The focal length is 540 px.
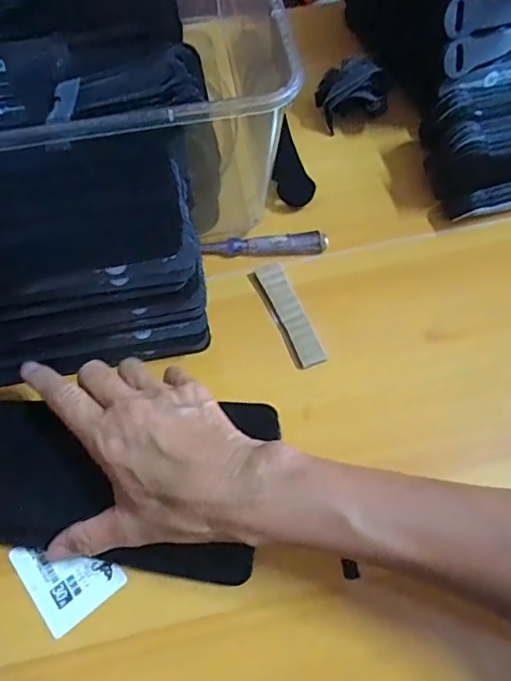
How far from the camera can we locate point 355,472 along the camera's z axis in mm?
267

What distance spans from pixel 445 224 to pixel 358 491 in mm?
247

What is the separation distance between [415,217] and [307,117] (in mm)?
136

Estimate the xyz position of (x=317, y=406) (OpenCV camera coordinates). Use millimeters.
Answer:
(42, 44, 361)

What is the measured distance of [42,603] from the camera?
1.031 feet

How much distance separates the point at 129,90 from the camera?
379 millimetres

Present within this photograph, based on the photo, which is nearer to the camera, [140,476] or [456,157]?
[140,476]

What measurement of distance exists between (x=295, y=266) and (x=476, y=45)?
0.22 m

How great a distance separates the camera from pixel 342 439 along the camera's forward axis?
0.35 meters

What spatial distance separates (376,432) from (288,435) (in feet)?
0.19

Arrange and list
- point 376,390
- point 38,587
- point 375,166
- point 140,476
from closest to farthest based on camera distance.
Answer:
1. point 140,476
2. point 38,587
3. point 376,390
4. point 375,166

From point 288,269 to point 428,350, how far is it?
0.385 feet

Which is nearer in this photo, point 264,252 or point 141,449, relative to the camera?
point 141,449

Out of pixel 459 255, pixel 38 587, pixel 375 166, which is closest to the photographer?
pixel 38 587

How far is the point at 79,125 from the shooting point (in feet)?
1.17

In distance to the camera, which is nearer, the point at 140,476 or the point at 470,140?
the point at 140,476

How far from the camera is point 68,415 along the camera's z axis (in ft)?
0.98

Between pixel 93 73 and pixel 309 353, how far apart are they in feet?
0.87

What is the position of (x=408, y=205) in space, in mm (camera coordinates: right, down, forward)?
(123, -108, 430)

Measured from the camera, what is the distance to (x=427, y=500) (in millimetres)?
253

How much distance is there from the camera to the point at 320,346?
14.73 inches

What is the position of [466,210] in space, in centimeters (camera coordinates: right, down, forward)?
(16.1, -9.8, 40.8)

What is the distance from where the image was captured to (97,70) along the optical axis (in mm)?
403
